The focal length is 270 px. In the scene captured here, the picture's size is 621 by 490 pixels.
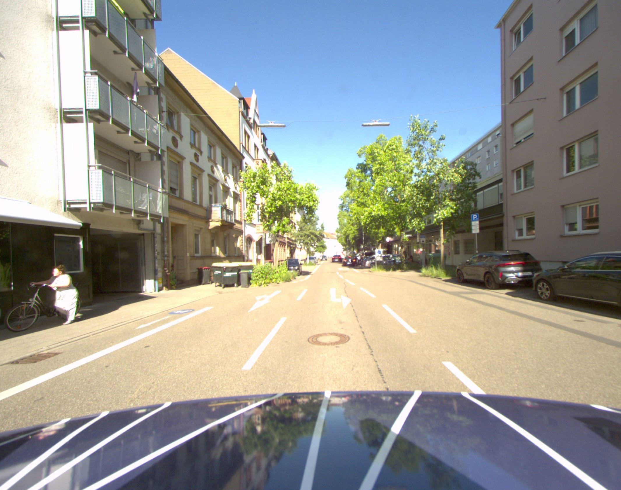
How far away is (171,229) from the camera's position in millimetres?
15521

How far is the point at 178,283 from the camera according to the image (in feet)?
49.8

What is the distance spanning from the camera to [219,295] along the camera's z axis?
12983 mm

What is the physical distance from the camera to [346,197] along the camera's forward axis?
64278 millimetres

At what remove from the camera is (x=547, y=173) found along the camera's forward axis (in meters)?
12.8

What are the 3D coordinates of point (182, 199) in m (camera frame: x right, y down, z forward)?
(-7.07, -2.48, 15.59)

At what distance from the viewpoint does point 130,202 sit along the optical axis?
9743 mm

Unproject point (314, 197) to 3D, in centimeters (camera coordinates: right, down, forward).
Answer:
(32, -282, 1618)

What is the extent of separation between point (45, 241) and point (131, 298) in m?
4.16

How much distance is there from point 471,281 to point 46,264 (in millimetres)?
16011

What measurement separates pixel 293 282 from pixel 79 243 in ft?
36.2

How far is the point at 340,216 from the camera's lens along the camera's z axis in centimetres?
6447

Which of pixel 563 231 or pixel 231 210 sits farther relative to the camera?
pixel 231 210

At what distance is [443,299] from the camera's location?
9.18 metres

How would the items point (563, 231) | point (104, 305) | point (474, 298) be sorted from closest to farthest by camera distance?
point (474, 298)
point (104, 305)
point (563, 231)

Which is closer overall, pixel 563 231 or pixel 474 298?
pixel 474 298

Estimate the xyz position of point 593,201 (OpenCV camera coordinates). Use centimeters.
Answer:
(1179, -181, 1036)

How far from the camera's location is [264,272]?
15905mm

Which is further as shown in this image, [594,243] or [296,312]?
[594,243]

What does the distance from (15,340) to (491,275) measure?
1460 centimetres

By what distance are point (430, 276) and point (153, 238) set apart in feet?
52.7

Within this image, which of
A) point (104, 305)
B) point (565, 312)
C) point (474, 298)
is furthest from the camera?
point (104, 305)

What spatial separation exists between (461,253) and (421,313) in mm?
22103
